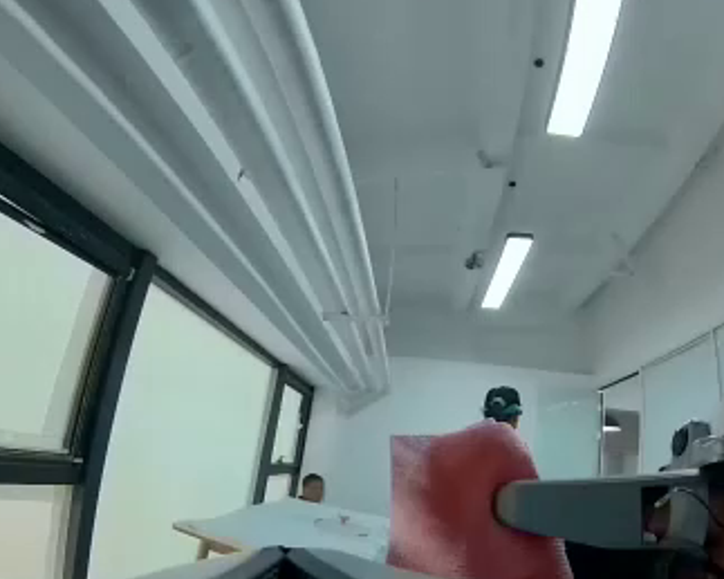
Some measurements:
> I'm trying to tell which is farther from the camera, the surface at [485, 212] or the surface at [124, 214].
surface at [485, 212]
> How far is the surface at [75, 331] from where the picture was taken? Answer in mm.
951
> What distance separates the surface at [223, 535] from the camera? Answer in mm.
968
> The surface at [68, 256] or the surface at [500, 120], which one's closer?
surface at [68, 256]
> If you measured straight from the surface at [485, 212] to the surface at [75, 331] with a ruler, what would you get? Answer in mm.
3332
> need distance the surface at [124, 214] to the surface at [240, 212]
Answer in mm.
495
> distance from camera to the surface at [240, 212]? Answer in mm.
1419
